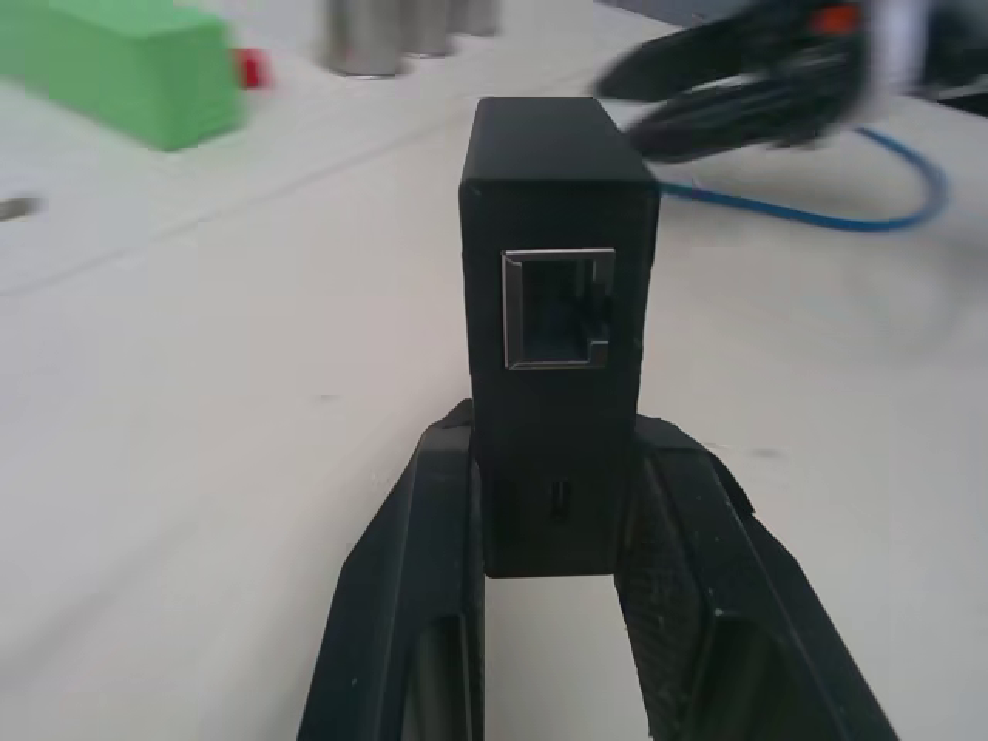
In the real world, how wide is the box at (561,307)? 2.1 cm
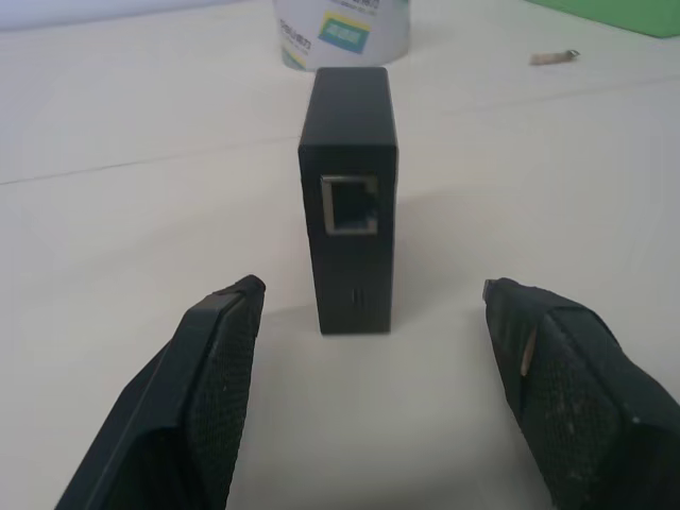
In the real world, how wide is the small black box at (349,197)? 1.9 cm
